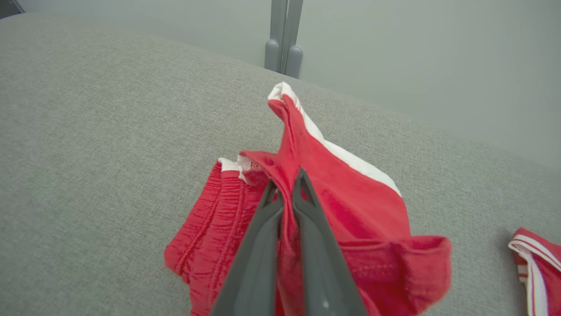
Given point 109,306 and point 350,41, return the one farther from the camera.
(A) point 109,306 (B) point 350,41
B
Is point 491,260 nearer the camera than point 310,78, or is it the reverse?
(A) point 491,260 (B) point 310,78
A
How far does point 275,18 lie from the point of view of this shot?
(A) 33 centimeters (B) 54 centimeters
B
Camera-to-point 486,109 range?
(A) 111 centimeters (B) 55 centimeters
B
Estimate the camera's range to point 41,106.
(A) 84 centimeters (B) 23 centimeters (C) 12 centimeters (D) 44 centimeters
B
